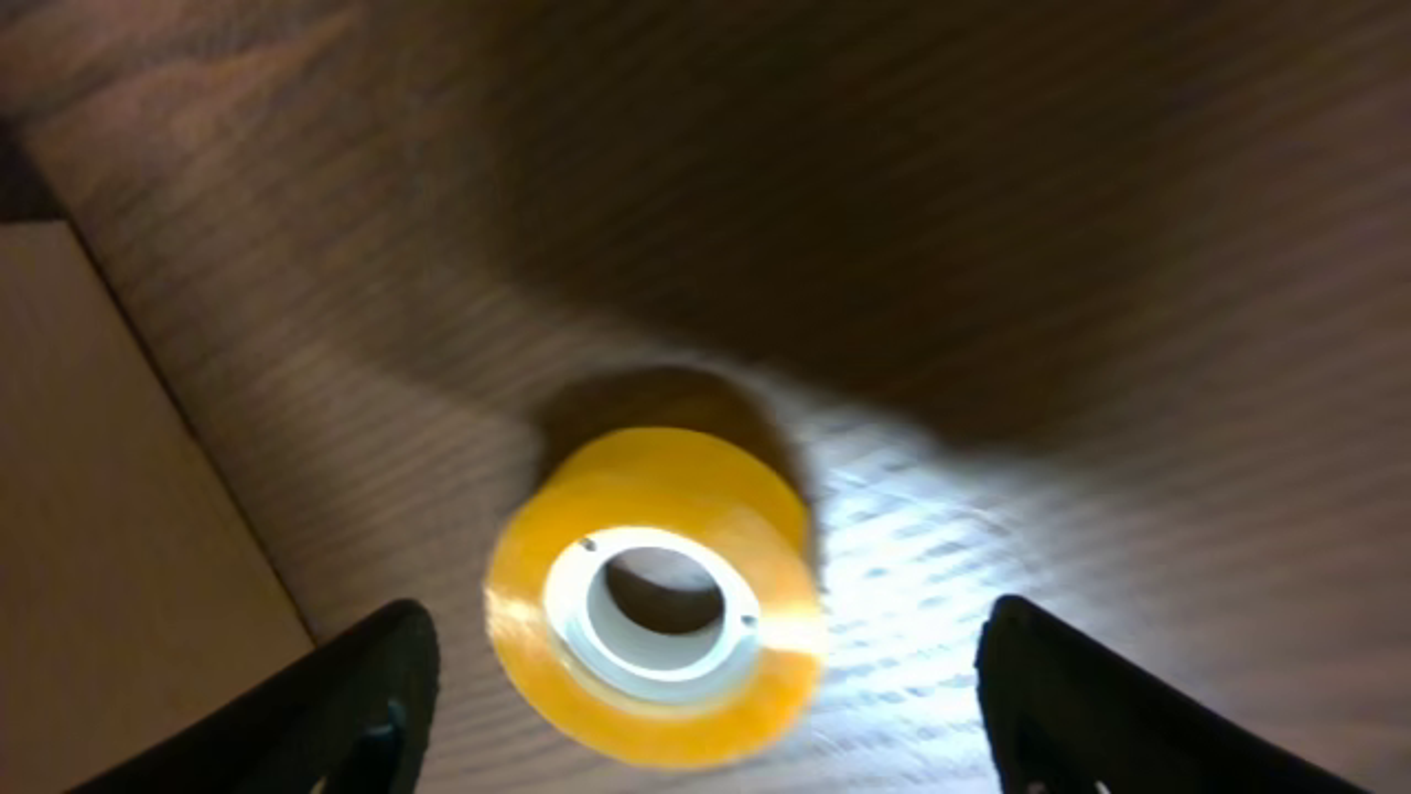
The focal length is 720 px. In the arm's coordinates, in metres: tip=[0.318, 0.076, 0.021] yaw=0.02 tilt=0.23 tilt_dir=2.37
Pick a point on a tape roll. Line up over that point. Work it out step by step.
Tape roll: at (677, 702)
Going straight down, the gripper lands at: (718, 582)
Error right in the picture ≈ -0.006 m
Error up in the picture ≈ -0.023 m
Picture right, in the arm's axes = (cos(yaw), sin(yaw)) = (cos(0.02), sin(0.02)) = (1.000, 0.020)
Picture up, in the arm's axes = (-sin(yaw), cos(yaw)) = (-0.020, 1.000)
Move = error right × picture right + error up × picture up = -0.006 × (1.000, 0.020) + (-0.023) × (-0.020, 1.000) = (-0.006, -0.023) m
Goal = tip + move = (0.318, 0.076) + (-0.006, -0.023) = (0.312, 0.053) m
Distance to move = √((-0.006)² + (-0.023)²) = 0.024 m
Lined up before moving (within 0.02 m)? 0.024 ≥ 0.02, so no
